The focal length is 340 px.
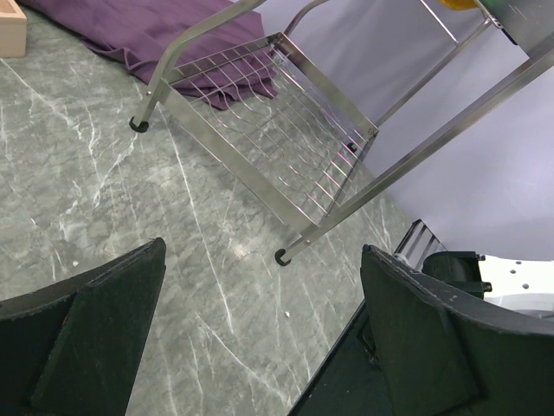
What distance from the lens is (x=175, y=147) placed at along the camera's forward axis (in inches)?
18.08

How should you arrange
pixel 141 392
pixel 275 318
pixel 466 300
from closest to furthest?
pixel 466 300, pixel 141 392, pixel 275 318

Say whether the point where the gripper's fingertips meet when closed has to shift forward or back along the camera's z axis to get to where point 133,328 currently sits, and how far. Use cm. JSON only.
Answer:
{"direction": "back", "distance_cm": 3.1}

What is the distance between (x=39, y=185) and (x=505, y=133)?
2.363 feet

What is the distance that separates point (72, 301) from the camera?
0.276 ft

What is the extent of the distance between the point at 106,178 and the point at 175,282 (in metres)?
0.140

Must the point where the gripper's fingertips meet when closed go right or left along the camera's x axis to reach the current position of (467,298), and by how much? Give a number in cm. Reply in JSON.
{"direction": "right", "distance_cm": 5.6}

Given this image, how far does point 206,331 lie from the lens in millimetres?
356

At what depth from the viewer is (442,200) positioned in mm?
718

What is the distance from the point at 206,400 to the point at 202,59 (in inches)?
17.24

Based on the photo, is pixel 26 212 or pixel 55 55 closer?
pixel 26 212

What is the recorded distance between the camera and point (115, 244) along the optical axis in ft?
1.140

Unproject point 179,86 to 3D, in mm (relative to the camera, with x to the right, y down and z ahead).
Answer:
(-139, -179, 487)

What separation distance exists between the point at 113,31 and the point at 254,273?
379 millimetres

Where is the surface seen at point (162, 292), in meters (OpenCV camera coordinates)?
(-0.117, 0.085, 0.350)

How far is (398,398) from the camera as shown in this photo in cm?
10.2

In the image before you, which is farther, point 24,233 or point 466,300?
point 24,233

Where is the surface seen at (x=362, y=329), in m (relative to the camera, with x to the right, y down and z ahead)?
(0.123, 0.170, 0.481)

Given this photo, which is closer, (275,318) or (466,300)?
(466,300)

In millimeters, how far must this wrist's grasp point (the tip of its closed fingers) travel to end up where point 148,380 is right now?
232

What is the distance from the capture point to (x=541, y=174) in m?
0.607

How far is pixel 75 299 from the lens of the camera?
0.085 m

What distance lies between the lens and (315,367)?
409 millimetres

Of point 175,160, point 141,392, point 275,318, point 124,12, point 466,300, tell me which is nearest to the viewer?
point 466,300

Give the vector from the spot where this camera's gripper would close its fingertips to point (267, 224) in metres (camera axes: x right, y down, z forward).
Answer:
(-0.007, 0.003, 0.335)

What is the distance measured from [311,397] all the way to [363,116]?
0.523 meters

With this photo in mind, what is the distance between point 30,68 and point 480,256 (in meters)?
0.607
